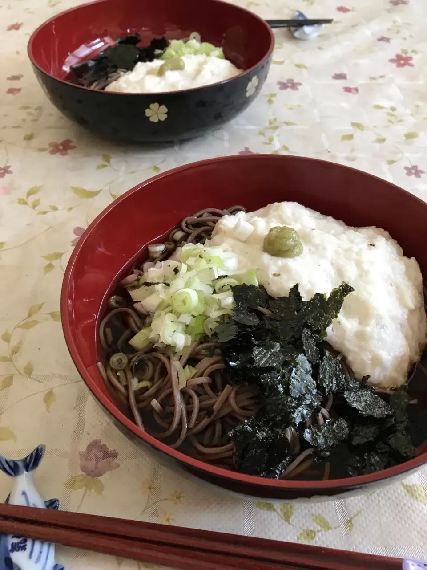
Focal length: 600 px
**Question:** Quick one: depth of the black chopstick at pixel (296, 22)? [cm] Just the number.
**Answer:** 46.5

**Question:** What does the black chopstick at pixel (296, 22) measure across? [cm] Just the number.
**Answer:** 0.6

